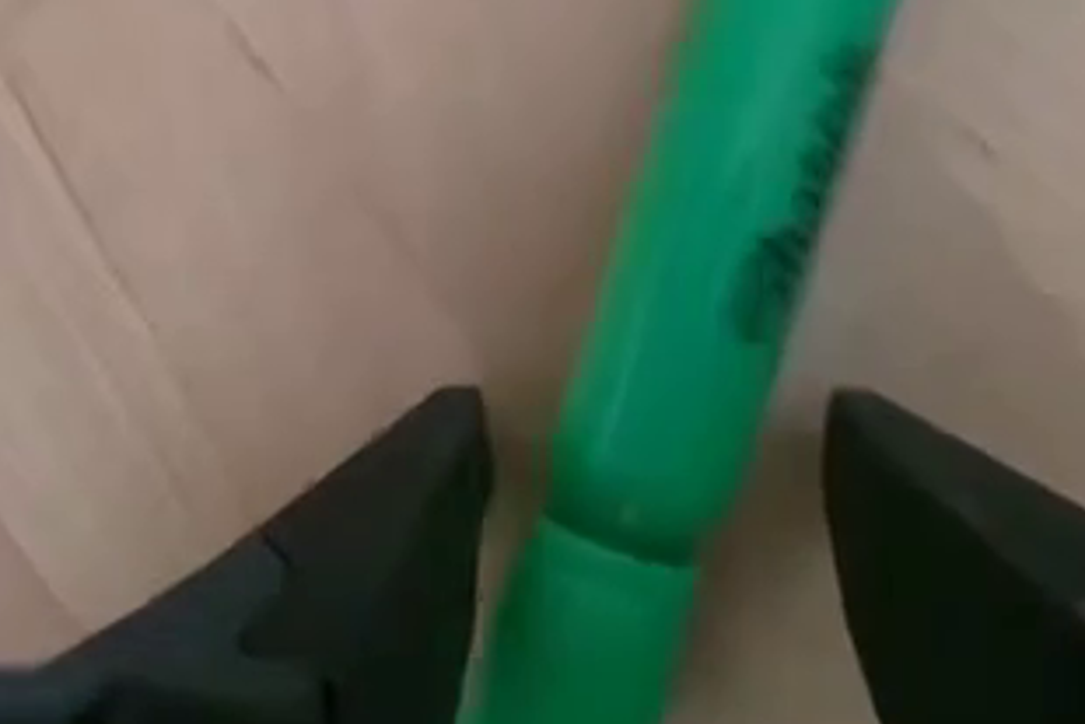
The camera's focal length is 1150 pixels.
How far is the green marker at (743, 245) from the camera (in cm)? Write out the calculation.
Physical size ~ 1.5 cm
Opposite edges: (631, 209), (808, 266)
Size in pixels = sqrt((808 - 631)**2 + (266 - 209)**2) = 186 px
Distance = focal length * physical size / size in pixels = 1150 * 1.5 / 186 = 9.3 cm
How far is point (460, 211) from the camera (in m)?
0.108
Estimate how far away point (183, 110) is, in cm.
10.8
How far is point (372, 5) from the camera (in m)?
0.109
